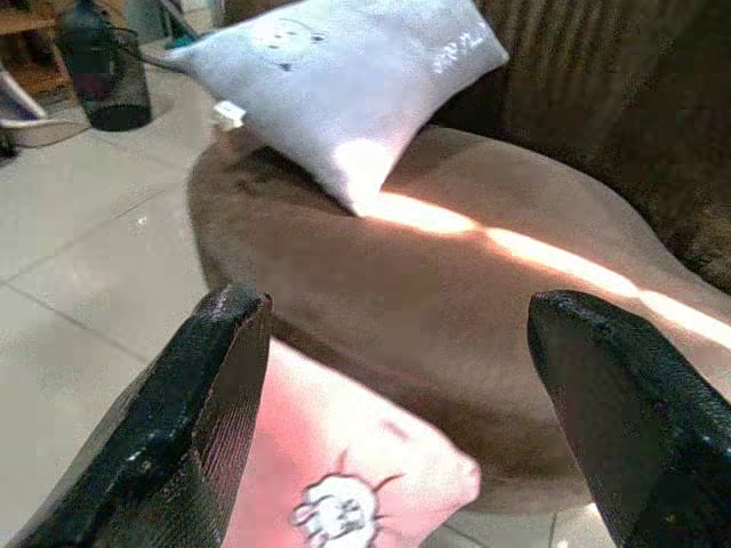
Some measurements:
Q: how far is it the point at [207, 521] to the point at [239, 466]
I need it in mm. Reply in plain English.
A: The distance separating the point at [207, 521] and the point at [239, 466] is roughly 13 mm.
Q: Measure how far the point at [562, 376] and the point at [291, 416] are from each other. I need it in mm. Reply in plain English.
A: The distance of the point at [562, 376] from the point at [291, 416] is about 363 mm.
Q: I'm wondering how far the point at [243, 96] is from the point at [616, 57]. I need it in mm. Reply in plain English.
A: As the crow flies, the point at [616, 57] to the point at [243, 96] is 531 mm.
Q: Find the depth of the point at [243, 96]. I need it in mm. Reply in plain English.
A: The camera is separated from the point at [243, 96] by 514 mm.
